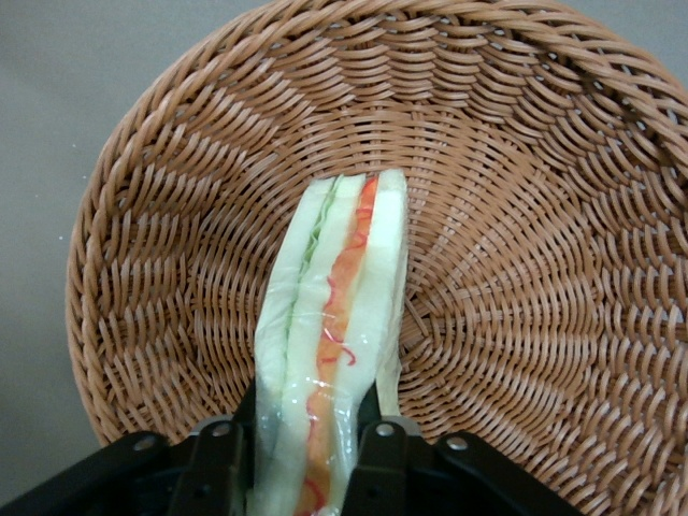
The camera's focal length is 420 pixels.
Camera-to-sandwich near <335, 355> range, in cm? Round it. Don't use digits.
fourteen centimetres
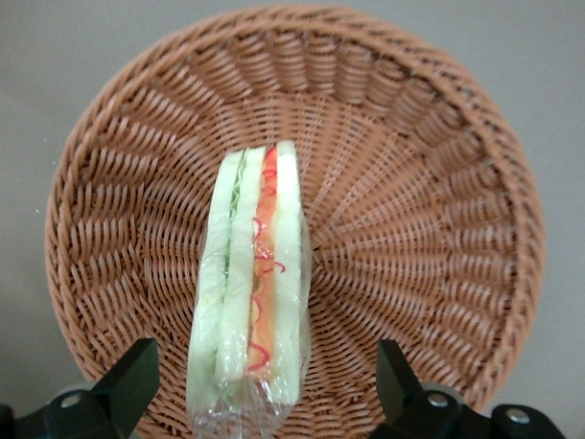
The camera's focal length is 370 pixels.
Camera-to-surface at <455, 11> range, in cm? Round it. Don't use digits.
twenty-five centimetres
